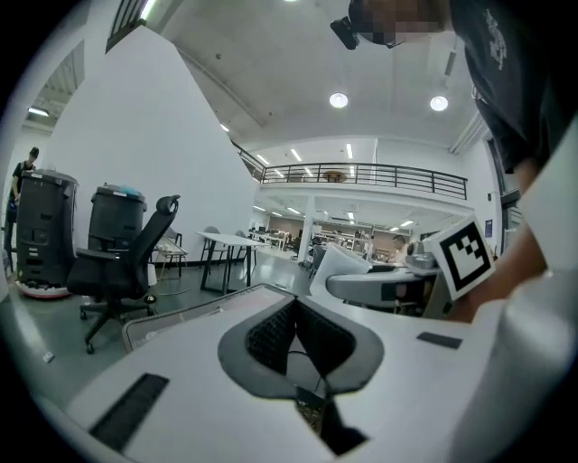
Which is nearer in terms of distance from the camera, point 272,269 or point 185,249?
point 185,249

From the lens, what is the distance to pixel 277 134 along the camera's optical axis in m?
5.450

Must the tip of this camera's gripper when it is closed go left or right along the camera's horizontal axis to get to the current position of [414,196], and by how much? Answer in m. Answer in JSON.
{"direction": "right", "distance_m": 3.495}

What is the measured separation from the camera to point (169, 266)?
5.629 feet

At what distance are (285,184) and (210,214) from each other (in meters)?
3.172

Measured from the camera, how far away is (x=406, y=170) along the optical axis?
3.424m

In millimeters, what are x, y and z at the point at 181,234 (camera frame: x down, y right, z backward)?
(60, -1649, -1723)

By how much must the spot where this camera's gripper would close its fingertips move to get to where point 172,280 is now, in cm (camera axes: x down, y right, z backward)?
(62.8, -161.1, -133.8)

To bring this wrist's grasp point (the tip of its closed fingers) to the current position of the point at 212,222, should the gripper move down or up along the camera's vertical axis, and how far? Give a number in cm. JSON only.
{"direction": "up", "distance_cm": 22.1}

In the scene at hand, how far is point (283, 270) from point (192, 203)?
252.3cm

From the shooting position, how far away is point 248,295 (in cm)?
49.7

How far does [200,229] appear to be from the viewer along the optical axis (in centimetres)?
218.6

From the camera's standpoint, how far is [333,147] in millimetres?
5933

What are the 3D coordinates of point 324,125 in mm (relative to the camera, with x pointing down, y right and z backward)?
(-4124, 1315, -4465)

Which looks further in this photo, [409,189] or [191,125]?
[409,189]

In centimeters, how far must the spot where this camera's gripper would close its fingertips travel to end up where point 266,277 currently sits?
277.4

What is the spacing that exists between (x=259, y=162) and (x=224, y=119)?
10.710ft

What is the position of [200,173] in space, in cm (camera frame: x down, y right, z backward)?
(-99.7, -155.7, -200.6)

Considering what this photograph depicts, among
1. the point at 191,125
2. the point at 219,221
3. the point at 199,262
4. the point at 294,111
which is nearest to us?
the point at 191,125

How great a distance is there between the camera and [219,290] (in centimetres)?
162.7

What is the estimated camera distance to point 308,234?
434.2 centimetres

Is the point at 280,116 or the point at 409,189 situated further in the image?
the point at 280,116

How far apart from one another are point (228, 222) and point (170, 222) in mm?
2136

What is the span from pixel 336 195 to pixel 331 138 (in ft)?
8.424

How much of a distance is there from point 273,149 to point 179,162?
639.2cm

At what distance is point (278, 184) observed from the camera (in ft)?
16.503

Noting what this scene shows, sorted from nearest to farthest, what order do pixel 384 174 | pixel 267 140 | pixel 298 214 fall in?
1. pixel 384 174
2. pixel 267 140
3. pixel 298 214
